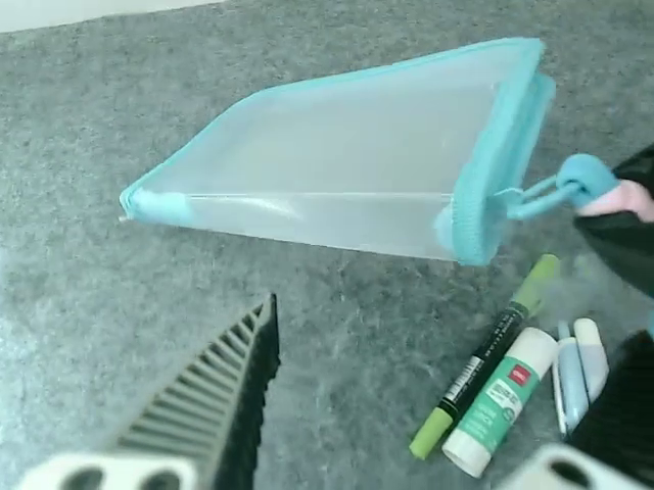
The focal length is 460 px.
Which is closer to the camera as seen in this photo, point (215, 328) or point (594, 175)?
point (594, 175)

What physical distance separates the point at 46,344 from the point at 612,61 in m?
0.353

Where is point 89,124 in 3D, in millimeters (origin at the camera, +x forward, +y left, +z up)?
(286, 141, 71)

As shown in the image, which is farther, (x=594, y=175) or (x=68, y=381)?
(x=68, y=381)

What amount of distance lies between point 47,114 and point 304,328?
0.688ft

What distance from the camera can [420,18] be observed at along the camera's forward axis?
28.9 cm

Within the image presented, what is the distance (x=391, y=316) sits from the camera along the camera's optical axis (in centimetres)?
23.3

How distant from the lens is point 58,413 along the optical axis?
216 mm

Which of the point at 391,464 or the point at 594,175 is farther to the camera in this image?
the point at 391,464

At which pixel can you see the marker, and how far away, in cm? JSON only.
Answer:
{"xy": [485, 357], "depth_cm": 21.8}

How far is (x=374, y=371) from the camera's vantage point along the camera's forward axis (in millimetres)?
225

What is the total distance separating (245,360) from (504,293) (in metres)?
0.176

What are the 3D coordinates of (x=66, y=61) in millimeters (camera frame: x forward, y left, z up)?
(303, 164, 116)

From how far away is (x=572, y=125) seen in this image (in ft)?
0.882

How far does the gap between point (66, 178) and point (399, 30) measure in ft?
0.706

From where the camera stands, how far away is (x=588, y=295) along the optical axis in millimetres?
239

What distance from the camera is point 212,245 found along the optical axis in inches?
9.57

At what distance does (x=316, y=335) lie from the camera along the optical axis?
0.229 metres
